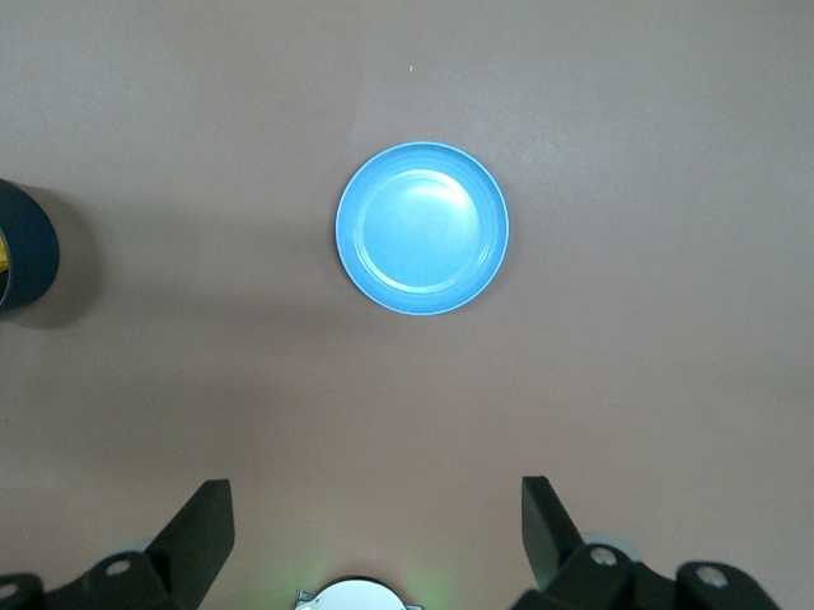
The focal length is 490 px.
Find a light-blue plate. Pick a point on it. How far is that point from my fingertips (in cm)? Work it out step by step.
Where the fingertips would meet: at (377, 486), depth ≈ 16.4 cm
Light-blue plate: at (422, 216), depth ≈ 57.3 cm
Forward = object depth - fingertip depth = 57.3 - 16.4 = 40.9 cm
Right of the fingertips ≈ 2.6 cm
Down from the fingertips ≈ -16.5 cm
Straight-line distance = √(forward² + right² + down²) = √(40.9² + 2.6² + (-16.5)²) = 44.2 cm
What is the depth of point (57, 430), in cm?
64.2
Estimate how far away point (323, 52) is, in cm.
53.7
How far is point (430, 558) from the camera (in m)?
0.684
